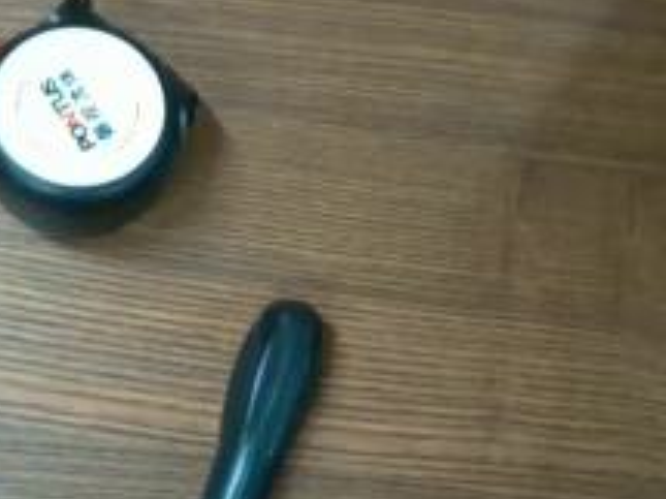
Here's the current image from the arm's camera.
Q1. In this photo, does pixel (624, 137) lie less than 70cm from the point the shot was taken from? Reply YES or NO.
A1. YES

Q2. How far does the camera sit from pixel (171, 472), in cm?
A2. Roughly 27.5cm from the viewpoint.

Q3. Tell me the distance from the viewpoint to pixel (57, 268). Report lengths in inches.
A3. I'd say 11.0in.

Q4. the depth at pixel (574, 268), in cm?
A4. Approximately 31.2cm.

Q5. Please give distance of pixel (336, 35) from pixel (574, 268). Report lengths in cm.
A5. 10.2cm

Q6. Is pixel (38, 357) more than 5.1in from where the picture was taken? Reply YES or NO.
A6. YES

